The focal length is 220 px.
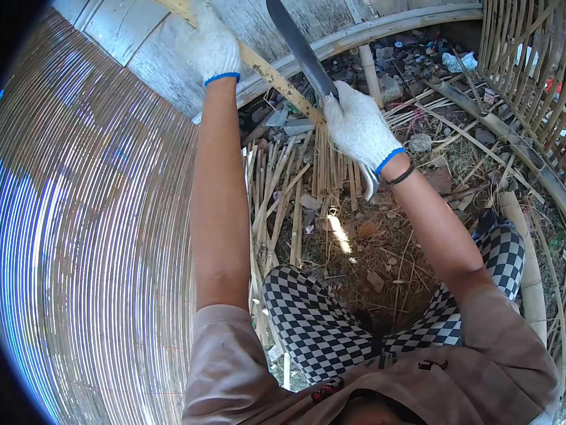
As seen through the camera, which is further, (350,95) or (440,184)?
(440,184)

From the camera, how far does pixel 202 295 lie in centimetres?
25.8

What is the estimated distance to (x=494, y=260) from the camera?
244 millimetres

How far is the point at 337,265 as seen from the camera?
795mm

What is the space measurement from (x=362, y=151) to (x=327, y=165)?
701 mm

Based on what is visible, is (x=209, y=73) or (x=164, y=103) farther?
(x=164, y=103)

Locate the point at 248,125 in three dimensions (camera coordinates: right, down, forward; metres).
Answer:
(-0.305, -0.710, 1.689)

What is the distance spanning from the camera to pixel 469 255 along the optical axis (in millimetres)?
231

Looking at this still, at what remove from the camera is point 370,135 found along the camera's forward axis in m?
0.24

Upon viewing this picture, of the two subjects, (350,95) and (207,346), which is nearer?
(207,346)

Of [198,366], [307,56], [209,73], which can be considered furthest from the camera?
[307,56]

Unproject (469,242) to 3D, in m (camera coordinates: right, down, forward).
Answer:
(0.274, 0.047, 0.233)

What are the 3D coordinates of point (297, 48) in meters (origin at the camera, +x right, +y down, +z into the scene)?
(0.013, -0.256, 0.268)

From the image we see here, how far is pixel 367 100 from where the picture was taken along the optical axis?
9.74 inches

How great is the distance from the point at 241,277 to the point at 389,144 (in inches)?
10.21

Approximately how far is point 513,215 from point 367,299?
622mm

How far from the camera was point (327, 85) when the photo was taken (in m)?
0.28

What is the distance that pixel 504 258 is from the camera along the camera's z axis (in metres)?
0.22

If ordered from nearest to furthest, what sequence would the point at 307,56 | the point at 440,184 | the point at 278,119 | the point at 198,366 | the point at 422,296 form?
the point at 198,366 → the point at 307,56 → the point at 422,296 → the point at 440,184 → the point at 278,119

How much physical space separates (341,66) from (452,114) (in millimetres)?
1199

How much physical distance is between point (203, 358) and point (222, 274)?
0.11 metres

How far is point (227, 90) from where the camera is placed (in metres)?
0.24

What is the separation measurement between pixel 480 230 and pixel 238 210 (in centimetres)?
66.5
